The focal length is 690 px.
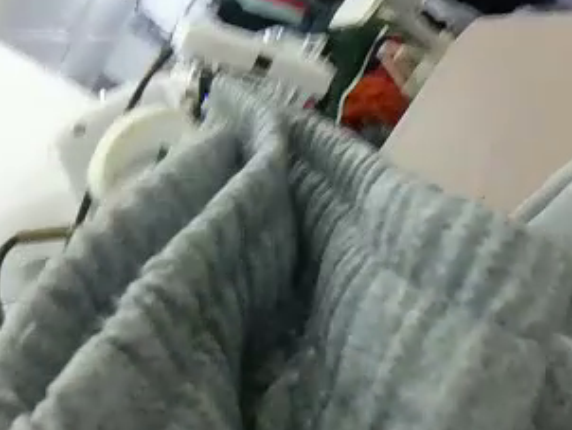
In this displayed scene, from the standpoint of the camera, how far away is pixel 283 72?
333 millimetres

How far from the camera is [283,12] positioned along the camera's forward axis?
374.8cm

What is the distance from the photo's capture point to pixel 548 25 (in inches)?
20.91

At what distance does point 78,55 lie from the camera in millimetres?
6286

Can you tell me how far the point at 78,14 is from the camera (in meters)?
5.562

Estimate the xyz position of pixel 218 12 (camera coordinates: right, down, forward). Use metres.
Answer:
(-0.396, -1.182, 3.897)

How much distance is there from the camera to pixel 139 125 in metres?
0.347

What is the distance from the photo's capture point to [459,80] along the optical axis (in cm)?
65.5

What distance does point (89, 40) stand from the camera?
20.802 ft

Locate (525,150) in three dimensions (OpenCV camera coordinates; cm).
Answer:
(16.2, -4.7, 45.1)

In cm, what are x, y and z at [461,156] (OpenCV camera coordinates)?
(14.2, -5.0, 55.2)

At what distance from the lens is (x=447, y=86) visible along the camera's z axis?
67.7cm
